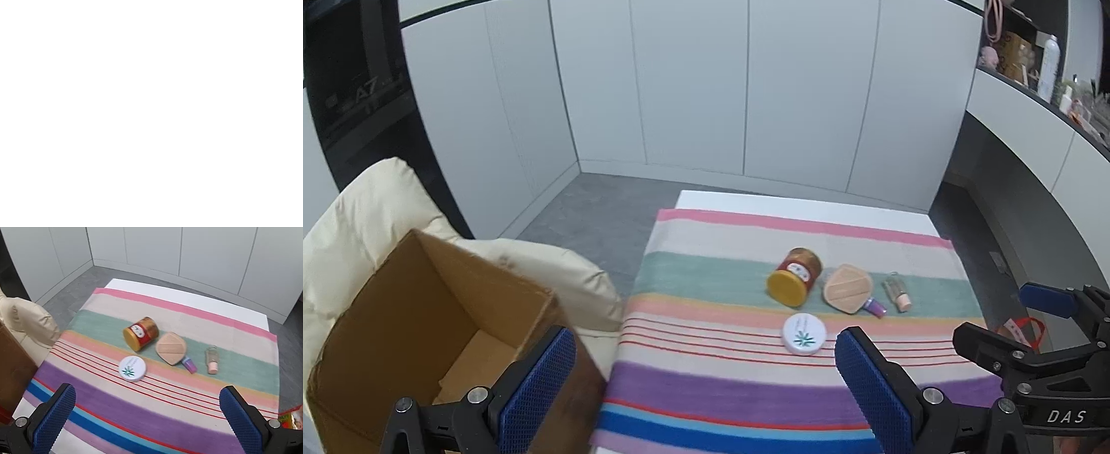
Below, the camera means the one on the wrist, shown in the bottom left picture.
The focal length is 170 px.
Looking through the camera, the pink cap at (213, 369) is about 33.5 cm away.
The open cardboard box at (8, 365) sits 28.5 cm from the camera.
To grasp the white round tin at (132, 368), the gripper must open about 5.9 cm.
